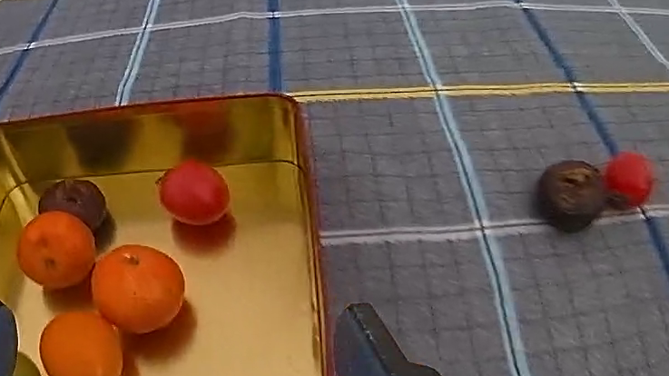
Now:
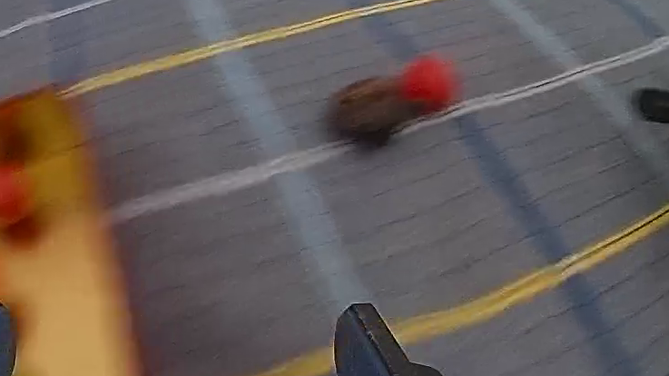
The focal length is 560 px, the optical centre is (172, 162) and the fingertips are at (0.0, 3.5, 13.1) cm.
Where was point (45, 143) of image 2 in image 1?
[258, 148]
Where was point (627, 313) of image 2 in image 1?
out of view
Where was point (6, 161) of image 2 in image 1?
[199, 156]
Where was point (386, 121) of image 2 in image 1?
[588, 209]
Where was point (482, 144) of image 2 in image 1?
[663, 254]
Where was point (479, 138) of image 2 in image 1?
[661, 246]
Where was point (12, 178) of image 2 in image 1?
[215, 176]
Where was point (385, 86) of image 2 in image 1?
[596, 173]
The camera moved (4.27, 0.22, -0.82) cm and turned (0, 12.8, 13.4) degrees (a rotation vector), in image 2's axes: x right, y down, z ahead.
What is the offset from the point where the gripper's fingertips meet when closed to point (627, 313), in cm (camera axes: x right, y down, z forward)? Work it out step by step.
In image 1: out of view, so can't triangulate
Depth by eye ~ 17.9 cm
Right of the camera ~ 20.1 cm
Down from the camera ~ 6.7 cm
Offset = (right, down, depth) - fingertips = (20.1, 6.7, 17.9) - (0.0, 3.5, 13.1) = (20.1, 3.2, 4.8) cm
Between the fingers? no
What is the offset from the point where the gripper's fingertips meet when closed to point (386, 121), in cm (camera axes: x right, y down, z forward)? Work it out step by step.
In image 1: (588, 209)
Lens distortion: too large to triangulate
Depth by eye ~ 26.5 cm
Right of the camera ~ 10.7 cm
Down from the camera ~ -2.0 cm
Offset = (right, down, depth) - fingertips = (10.7, -2.0, 26.5) - (0.0, 3.5, 13.1) = (10.7, -5.5, 13.4) cm
Between the fingers? no
